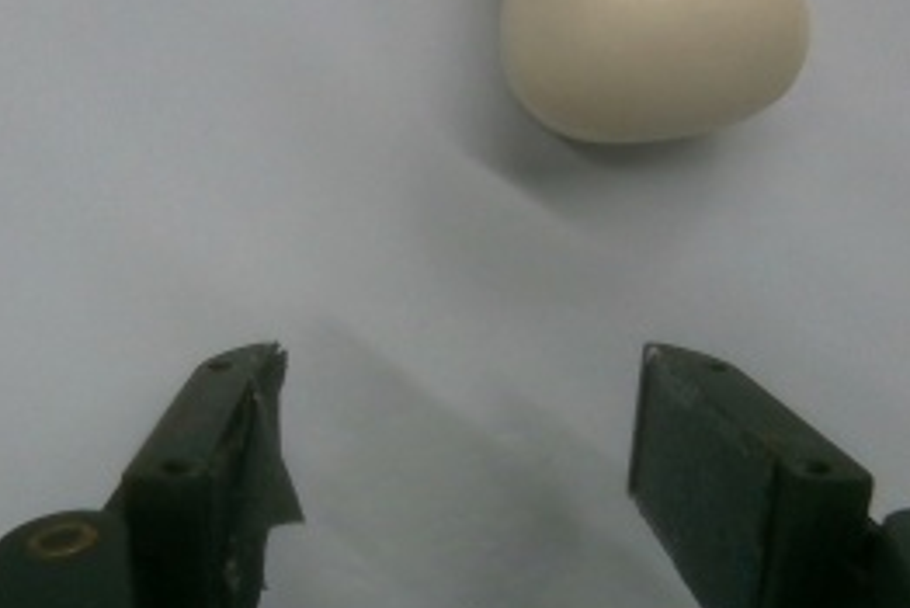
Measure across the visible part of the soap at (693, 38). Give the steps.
Real size ~ 4.8 cm
Edge pixels: (501, 38), (807, 38)
Size in the image = 807 - 501 = 306 px
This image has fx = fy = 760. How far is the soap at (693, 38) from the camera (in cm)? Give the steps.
Distance = focal length * real size / size in the image = 760 * 4.8 / 306 = 11.9 cm
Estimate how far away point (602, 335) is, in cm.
13.3
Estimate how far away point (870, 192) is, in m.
0.143
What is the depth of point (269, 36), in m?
0.142
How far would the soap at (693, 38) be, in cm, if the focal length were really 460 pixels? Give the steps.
Distance = focal length * real size / size in the image = 460 * 4.8 / 306 = 7.2 cm
